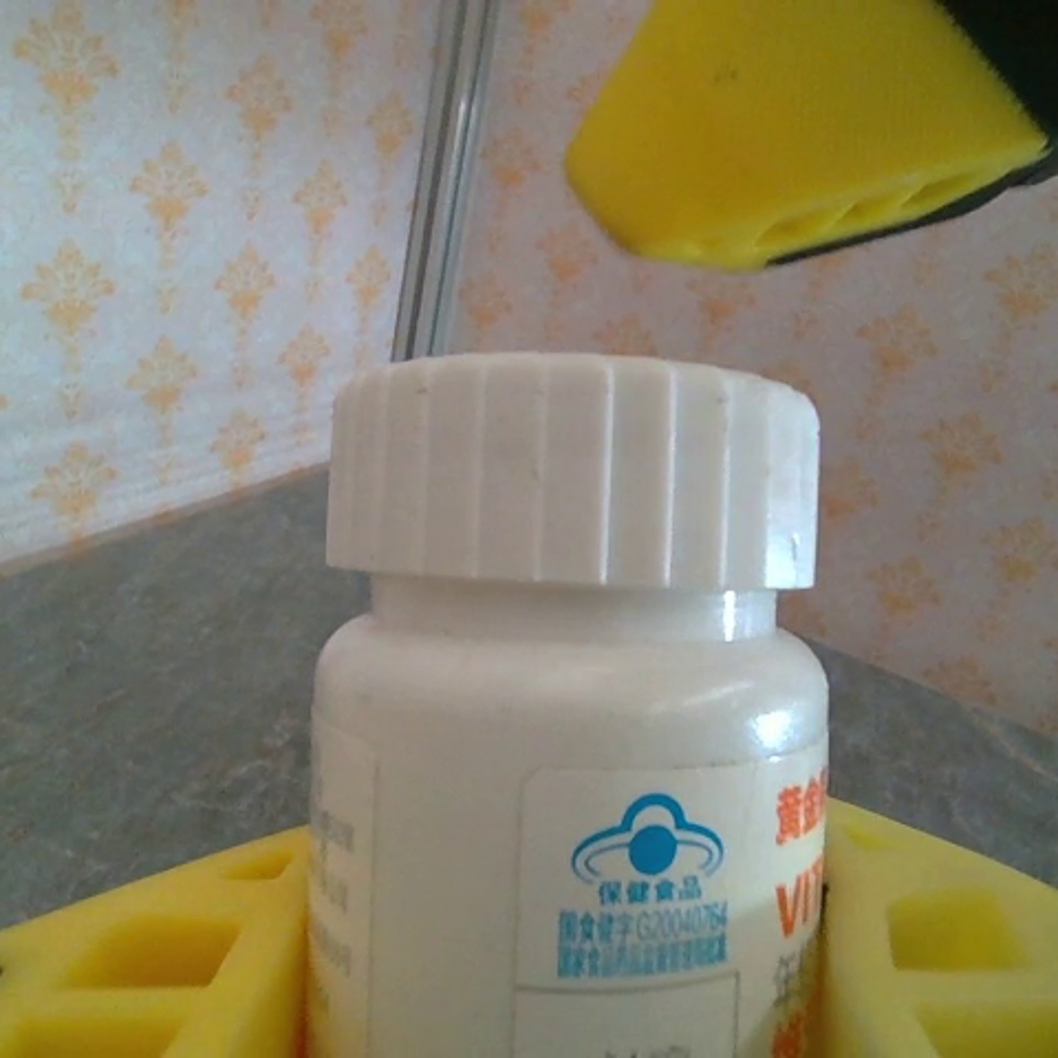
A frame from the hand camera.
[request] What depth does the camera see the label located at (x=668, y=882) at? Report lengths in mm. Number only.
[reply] 55
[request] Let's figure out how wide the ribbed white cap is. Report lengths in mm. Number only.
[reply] 15
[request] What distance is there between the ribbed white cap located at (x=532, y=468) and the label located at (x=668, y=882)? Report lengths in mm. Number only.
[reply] 28
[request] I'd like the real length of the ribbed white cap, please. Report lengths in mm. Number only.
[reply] 37
